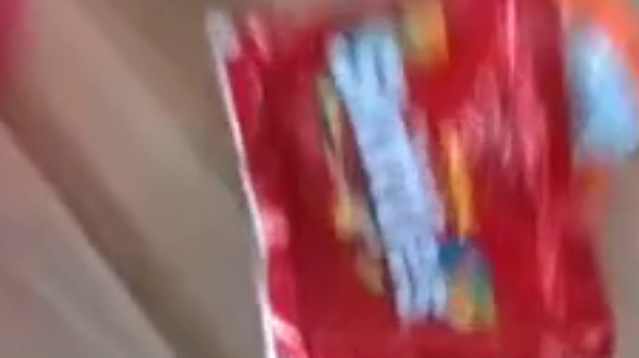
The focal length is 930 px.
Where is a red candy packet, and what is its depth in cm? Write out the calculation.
Location: (393, 83)
Opposite edges: (251, 199), (570, 144)
Apparent size = sqrt((570 - 251)^2 + (199 - 144)^2) = 324 px
Physical size: about 6.7 cm
Depth = focal length * physical size / apparent size = 930 * 6.7 / 324 = 19.2 cm
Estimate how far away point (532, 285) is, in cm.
17.9
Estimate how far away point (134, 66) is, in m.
0.26
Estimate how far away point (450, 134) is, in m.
0.18
